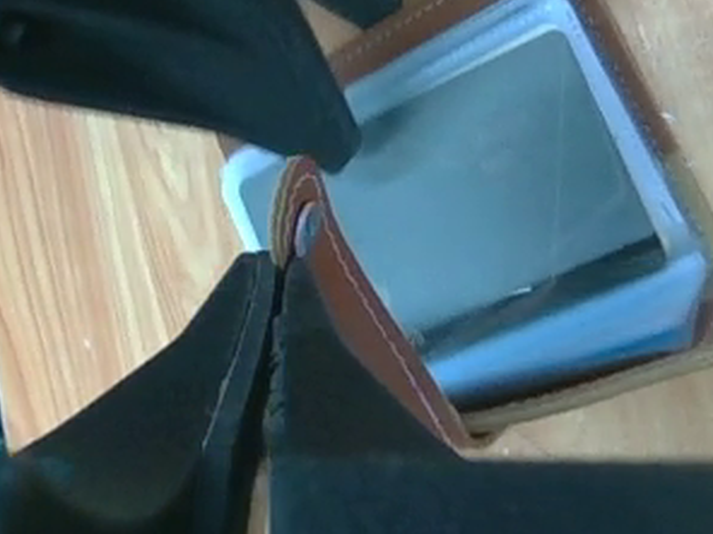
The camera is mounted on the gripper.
- Has the spot at pixel [6, 123] got more than 130mm of space between it and the camera?
a) Yes
b) No
- a)
- I want to know how far the spot at pixel [63, 200] is from the camera.
a) 458mm
b) 695mm
c) 301mm
- c)
- Estimate the true distance between the spot at pixel [6, 426] and the spot at pixel [6, 123].
a) 132mm
b) 190mm
c) 92mm
- c)
- I want to know how far the spot at pixel [150, 114] is from the camera.
a) 299mm
b) 625mm
c) 207mm
d) 432mm
- c)
- How far away does the spot at pixel [617, 321] sit from the point where this was shot?
a) 131mm
b) 220mm
c) 78mm
- b)
- Which is nearer in depth, the spot at pixel [699, 342] or the spot at pixel [6, 426]?
a) the spot at pixel [6, 426]
b) the spot at pixel [699, 342]
- b)
- please estimate depth for the spot at pixel [417, 6]
a) 249mm
b) 444mm
- a)
